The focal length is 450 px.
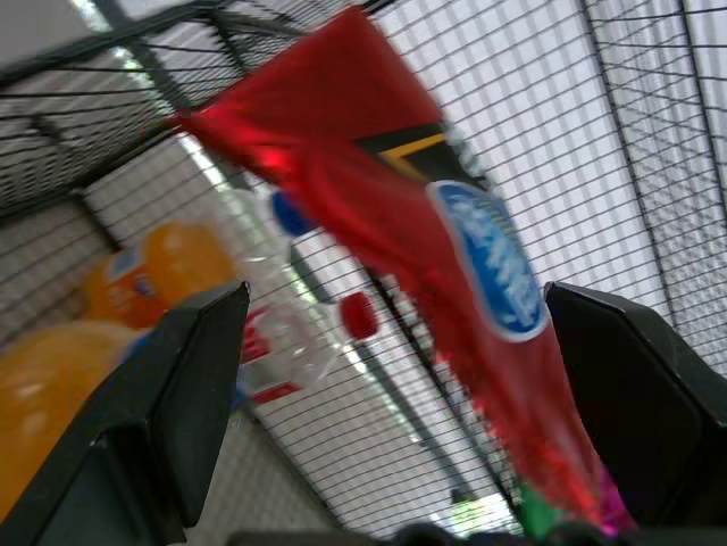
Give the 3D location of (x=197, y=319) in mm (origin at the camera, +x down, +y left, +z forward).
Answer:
(8, 29, 77)

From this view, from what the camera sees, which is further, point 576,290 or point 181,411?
point 576,290

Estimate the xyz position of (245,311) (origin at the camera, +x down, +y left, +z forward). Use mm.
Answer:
(8, 27, 103)

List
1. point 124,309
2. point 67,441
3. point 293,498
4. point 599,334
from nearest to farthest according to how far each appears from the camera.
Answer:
point 67,441, point 599,334, point 124,309, point 293,498

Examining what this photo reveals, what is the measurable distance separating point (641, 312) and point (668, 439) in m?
0.022

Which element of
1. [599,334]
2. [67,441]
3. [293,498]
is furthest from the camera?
[293,498]

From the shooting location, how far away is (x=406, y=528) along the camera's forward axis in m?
0.050

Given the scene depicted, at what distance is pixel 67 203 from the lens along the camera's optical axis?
29.9 centimetres

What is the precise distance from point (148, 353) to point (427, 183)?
0.074 meters

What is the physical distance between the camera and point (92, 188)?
0.299 meters

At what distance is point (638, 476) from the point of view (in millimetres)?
73

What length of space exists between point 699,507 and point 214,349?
0.258 ft

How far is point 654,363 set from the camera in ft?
0.226

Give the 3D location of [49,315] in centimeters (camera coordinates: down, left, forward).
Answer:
(2.4, 18.1, 25.6)

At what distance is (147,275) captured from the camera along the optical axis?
9.99 inches

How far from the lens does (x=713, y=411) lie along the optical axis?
60mm

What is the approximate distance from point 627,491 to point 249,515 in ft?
1.131

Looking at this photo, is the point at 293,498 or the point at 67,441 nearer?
the point at 67,441

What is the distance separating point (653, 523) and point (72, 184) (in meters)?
0.349

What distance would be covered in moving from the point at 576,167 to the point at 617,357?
413 mm

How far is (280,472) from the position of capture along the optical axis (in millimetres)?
419

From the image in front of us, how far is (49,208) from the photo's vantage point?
28.8cm
